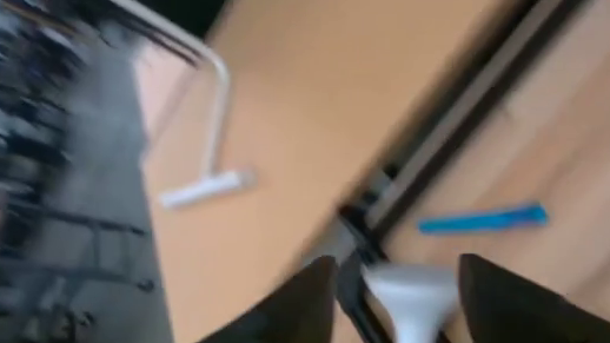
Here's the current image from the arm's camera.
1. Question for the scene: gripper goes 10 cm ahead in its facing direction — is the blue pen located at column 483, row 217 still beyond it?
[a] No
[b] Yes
b
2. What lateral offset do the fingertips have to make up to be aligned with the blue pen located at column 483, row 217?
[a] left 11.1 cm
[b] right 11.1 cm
b
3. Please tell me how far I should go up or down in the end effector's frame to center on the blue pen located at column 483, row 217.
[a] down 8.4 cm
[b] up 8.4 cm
a
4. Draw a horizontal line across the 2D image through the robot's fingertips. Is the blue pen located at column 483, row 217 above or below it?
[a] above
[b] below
a
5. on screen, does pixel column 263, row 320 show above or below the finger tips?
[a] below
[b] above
a
